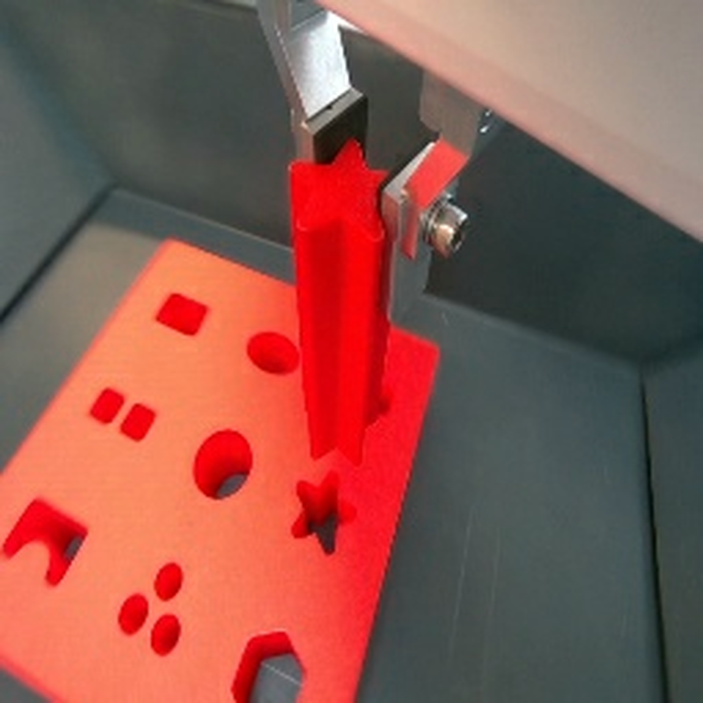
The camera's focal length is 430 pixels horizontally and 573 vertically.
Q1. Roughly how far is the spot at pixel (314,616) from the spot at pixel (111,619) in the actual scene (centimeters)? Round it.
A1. roughly 11 centimeters

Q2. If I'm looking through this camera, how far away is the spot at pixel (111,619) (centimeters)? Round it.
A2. It's about 22 centimeters away.

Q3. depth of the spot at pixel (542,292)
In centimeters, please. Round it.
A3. The depth is 36 centimeters.

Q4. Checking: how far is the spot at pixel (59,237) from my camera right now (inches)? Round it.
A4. About 16 inches from the camera.

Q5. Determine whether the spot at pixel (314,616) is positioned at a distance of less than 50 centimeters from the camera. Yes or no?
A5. yes

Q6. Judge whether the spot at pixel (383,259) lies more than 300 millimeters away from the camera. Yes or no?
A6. no

